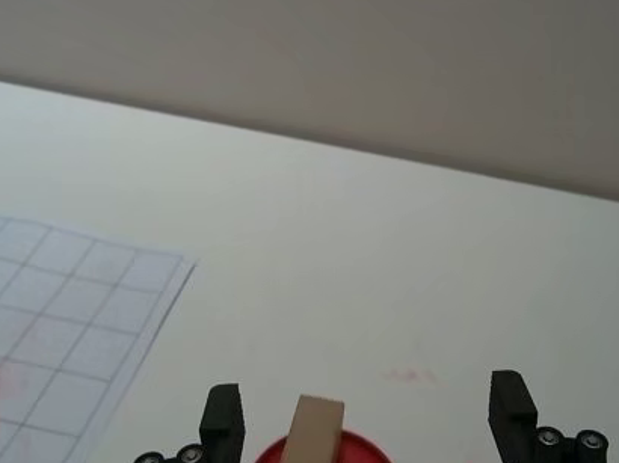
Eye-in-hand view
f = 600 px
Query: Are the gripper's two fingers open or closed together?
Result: The gripper's two fingers are open, with a wide gap between them.
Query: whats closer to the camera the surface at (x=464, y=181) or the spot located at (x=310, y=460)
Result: The spot located at (x=310, y=460) is closer.
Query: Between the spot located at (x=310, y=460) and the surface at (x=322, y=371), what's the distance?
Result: Straight line: 9.1 cm.
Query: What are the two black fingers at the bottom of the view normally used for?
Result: Gripping and picking up objects
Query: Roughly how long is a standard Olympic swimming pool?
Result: 50 metres
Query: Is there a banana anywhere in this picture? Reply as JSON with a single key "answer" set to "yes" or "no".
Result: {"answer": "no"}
